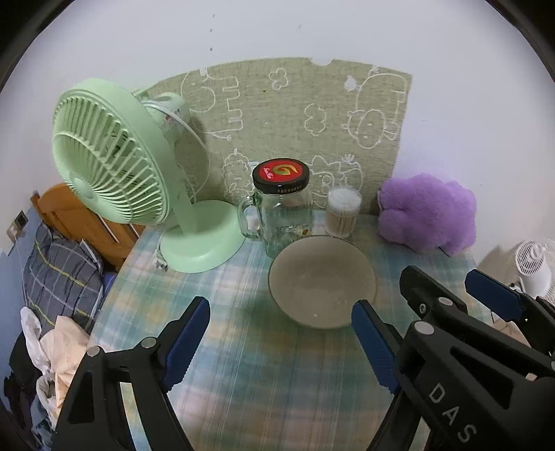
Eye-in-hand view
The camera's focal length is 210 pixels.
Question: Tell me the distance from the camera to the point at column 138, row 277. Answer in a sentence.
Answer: It's 325 mm away.

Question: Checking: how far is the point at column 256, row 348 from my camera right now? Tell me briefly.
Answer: 246 mm, roughly.

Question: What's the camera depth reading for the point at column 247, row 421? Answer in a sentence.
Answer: It's about 181 mm away.

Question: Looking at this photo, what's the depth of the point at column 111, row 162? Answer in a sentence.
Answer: That's 132 mm.

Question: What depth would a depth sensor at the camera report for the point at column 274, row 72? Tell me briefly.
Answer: 241 mm or so.

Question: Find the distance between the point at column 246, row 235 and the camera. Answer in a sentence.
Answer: That's 319 mm.

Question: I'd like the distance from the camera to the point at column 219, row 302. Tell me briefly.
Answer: Close to 293 mm.

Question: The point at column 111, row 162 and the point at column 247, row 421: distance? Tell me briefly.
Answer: Roughly 303 mm in a straight line.

